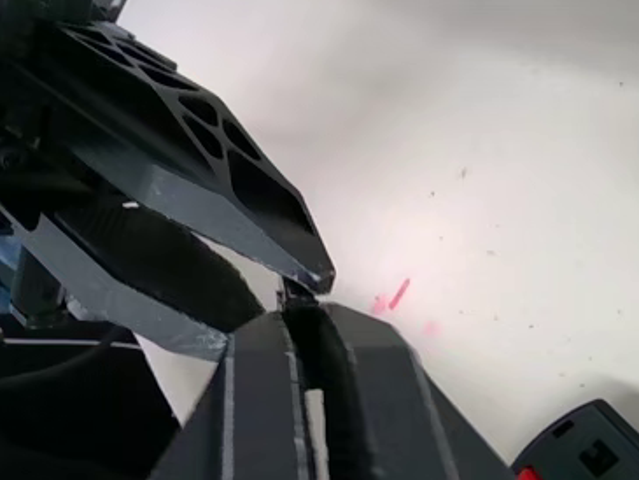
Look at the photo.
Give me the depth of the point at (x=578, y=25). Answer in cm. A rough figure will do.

26 centimetres

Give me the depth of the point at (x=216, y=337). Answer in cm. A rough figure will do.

11 centimetres

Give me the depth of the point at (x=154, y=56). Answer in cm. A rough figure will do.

14 centimetres

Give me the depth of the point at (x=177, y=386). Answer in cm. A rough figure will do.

36 centimetres

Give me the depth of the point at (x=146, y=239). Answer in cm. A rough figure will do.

13 centimetres

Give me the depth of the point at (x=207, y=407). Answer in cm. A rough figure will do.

7 centimetres

